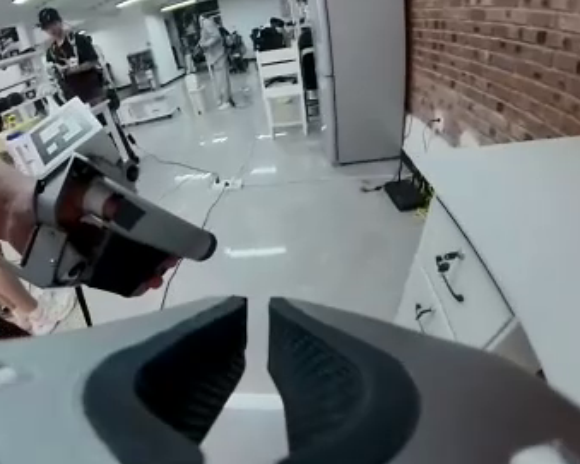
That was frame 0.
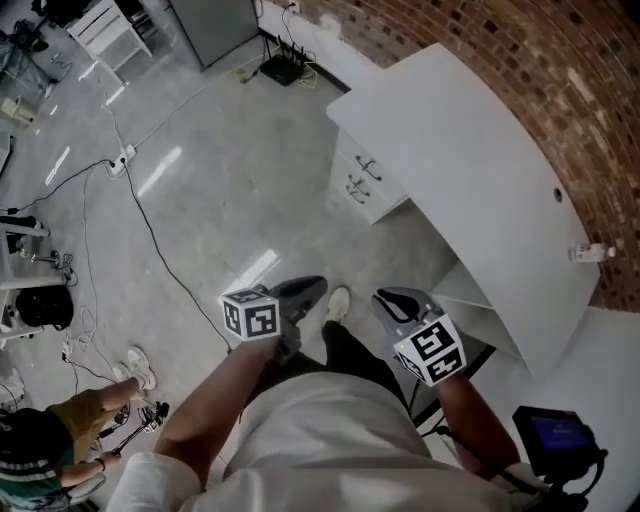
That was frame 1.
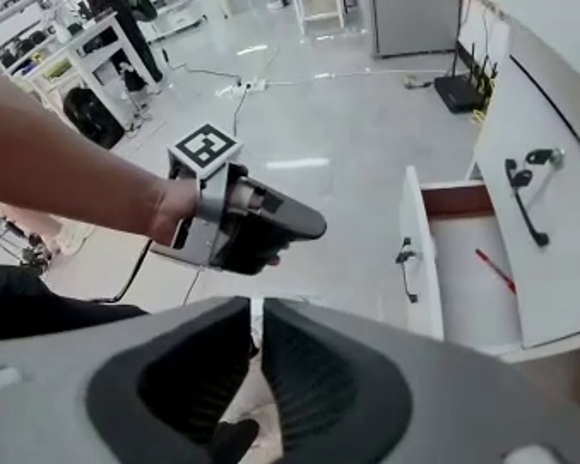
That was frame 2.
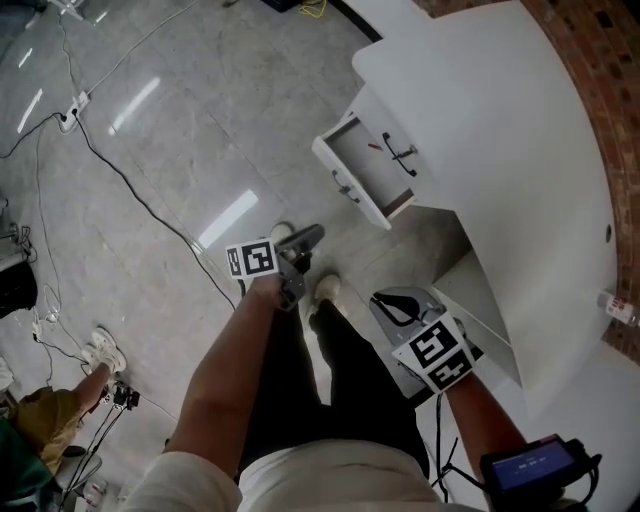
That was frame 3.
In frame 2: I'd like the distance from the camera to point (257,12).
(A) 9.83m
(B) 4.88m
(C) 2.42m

(C)

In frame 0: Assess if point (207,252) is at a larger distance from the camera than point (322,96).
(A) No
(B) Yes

(A)

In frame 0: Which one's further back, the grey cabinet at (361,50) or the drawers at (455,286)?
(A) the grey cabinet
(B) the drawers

(A)

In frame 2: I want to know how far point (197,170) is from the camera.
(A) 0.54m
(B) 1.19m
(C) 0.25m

(C)

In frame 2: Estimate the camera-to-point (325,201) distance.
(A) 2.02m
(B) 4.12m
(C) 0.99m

(C)

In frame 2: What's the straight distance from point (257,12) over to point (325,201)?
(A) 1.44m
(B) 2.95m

(B)

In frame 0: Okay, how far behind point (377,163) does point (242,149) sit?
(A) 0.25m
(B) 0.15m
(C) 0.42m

(C)

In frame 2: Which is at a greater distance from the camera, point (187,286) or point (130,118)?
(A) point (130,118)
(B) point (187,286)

(A)

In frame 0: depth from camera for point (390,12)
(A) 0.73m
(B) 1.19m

(B)

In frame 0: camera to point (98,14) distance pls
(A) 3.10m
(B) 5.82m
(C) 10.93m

(A)

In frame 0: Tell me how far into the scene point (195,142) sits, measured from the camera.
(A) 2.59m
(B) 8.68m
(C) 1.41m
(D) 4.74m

(A)

